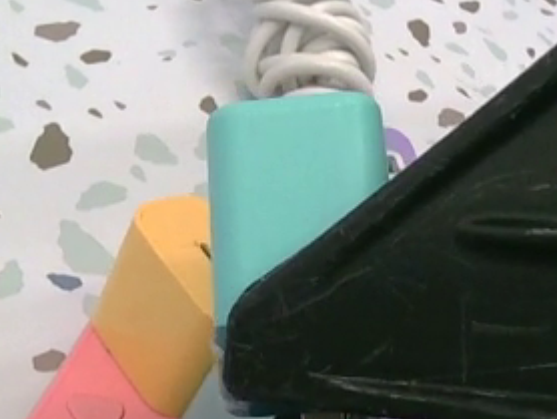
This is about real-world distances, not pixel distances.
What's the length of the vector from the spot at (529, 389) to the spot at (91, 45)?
308 mm
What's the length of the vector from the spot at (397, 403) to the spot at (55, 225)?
220 mm
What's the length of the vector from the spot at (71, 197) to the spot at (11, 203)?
21 mm
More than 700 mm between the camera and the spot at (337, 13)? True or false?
false
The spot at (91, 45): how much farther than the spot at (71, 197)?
60 mm
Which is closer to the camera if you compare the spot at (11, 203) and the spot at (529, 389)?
the spot at (529, 389)
